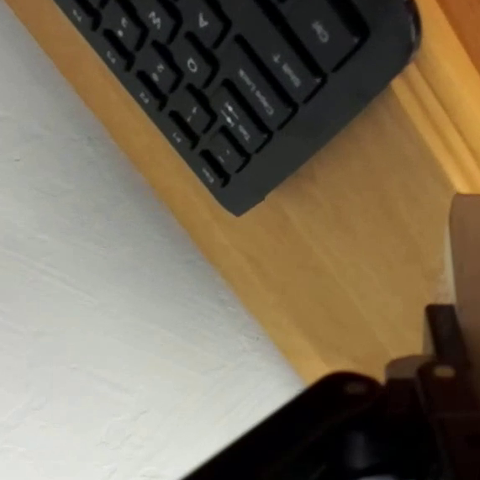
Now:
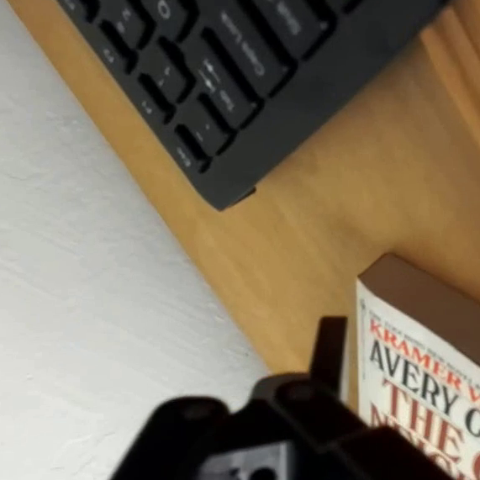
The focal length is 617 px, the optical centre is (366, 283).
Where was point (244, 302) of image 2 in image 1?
[255, 291]
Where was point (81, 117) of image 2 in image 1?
[103, 137]
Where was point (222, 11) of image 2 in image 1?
[240, 68]
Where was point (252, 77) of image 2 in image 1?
[264, 116]
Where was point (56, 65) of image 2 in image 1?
[81, 94]
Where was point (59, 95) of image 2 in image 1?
[82, 119]
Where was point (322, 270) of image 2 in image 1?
[322, 260]
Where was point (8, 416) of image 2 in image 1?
[59, 400]
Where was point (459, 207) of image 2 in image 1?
[428, 206]
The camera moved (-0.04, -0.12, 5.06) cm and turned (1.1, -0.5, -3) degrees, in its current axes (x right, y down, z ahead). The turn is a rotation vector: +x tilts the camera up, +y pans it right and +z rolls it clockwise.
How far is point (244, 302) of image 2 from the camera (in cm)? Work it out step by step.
Match in image 1: (255, 291)
Lens distortion: small
Without the rotation = (255, 291) rotated by (-1.1, 0.5, 3) degrees = (260, 297)
Shift in x = 260 − 244 = 16 px
Pixels from centre = 260 − 366 = -106 px
Depth = (focal length × move right − pixels from centre × move ahead) ÷ shift = (617 × (-0.04) − (-106) × 5.06) ÷ 16 = (-24.68 − (-536.36)) ÷ 16 = 511.68 ÷ 16 = 32.0 cm
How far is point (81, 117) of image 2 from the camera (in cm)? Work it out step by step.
Match in image 1: (103, 137)
Lens distortion: small
Without the rotation = (103, 137) rotated by (-1.1, 0.5, 3) degrees = (118, 137)
Shift in x = 118 − 81 = 37 px
Pixels from centre = 118 − 366 = -248 px
Depth = (focal length × move right − pixels from centre × move ahead) ÷ shift = (617 × (-0.04) − (-248) × 5.06) ÷ 37 = (-24.68 − (-1254.88)) ÷ 37 = 1230.2 ÷ 37 = 33.2 cm
